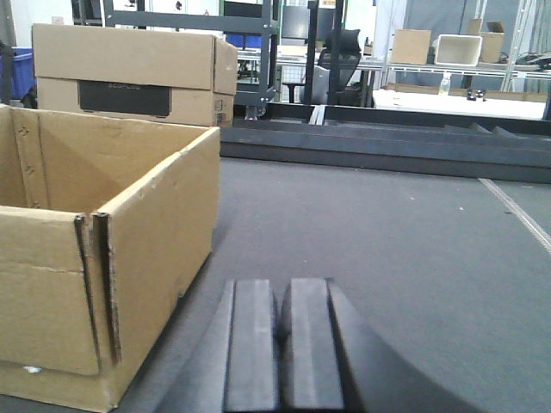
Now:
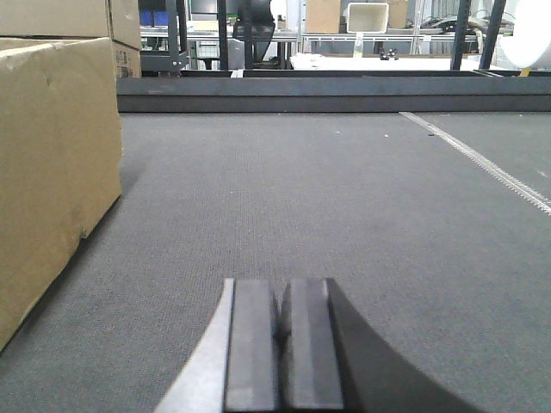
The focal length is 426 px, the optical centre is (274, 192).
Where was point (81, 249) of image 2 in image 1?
[178, 309]
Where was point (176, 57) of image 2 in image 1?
[264, 92]
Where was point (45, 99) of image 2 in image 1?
[170, 198]
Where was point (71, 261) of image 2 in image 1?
[170, 320]
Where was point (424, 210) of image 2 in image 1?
[488, 308]
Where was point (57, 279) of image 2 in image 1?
[160, 337]
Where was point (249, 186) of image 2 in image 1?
[322, 256]
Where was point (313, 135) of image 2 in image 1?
[387, 200]
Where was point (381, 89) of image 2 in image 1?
[461, 155]
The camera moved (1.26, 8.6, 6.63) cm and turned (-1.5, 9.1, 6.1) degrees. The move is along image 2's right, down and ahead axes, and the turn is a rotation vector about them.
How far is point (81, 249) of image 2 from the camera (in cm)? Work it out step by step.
In image 1: (178, 309)
Lens distortion: small
With the camera's turn undone = (178, 309) rotated by (1.5, -9.1, -6.1) degrees = (118, 316)
Disparity in y = 316 - 249 = 67 px
Pixels from centre = 316 - 192 = 124 px
Depth = (focal length × move down - pixels from centre × move ahead) / disparity = (426 × 8.6 - 124 × 6.63) / 67 = (3663.6 - 822.12) / 67 = 2841.48 / 67 = 42.4 cm
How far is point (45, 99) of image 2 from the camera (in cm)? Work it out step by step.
In image 1: (170, 198)
Lens distortion: small
With the camera's turn undone = (170, 198) rotated by (1.5, -9.1, -6.1) degrees = (96, 202)
Disparity in y = 202 - 99 = 103 px
Pixels from centre = 202 - 192 = 10 px
Depth = (focal length × move down - pixels from centre × move ahead) / disparity = (426 × 8.6 - 10 × 6.63) / 103 = (3663.6 - 66.3) / 103 = 3597.3 / 103 = 34.9 cm
